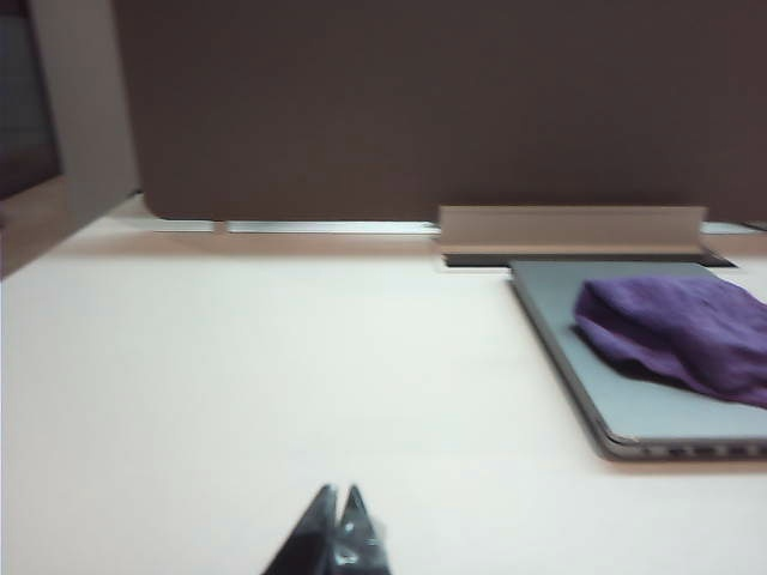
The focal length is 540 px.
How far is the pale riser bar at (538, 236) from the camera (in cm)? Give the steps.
Actual span ≈ 38.0 cm
Edge pixels: (439, 236), (702, 236)
Span in the image = 702 − 439 = 263 px
Depth = focal length × actual span ÷ span in the image = 540 × 38.0 ÷ 263 = 78.0 cm
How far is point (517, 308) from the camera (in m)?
0.590
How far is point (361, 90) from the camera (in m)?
0.739
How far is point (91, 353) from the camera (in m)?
0.499
